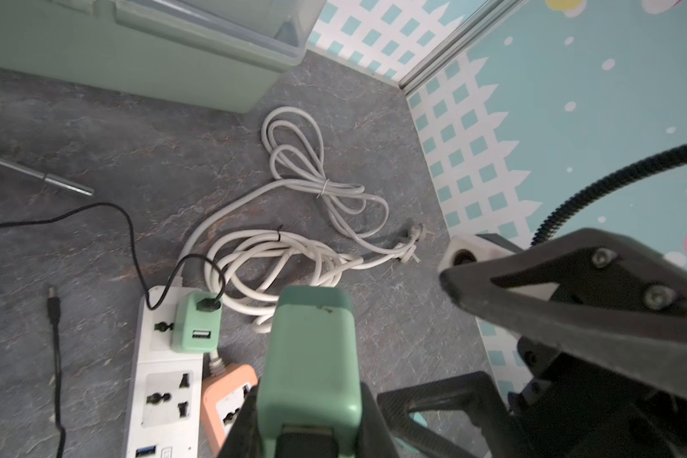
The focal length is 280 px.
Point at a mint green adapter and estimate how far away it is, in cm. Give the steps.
Position in the image: (310, 379)
Edge pixels: (259, 383), (360, 390)
Size in the image = √((360 − 259)² + (390 − 383)²) = 101 px
Actual size ≈ 2.5 cm
Distance from the camera = focal length × actual size / size in the image = 280 × 2.5 / 101 = 6.9 cm
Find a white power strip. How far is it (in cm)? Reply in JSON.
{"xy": [166, 373], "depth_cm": 22.2}
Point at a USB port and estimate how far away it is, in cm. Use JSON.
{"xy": [149, 450], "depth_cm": 20.3}
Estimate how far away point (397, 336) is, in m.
0.432
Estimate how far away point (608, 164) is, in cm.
46.3
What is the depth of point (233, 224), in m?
0.325
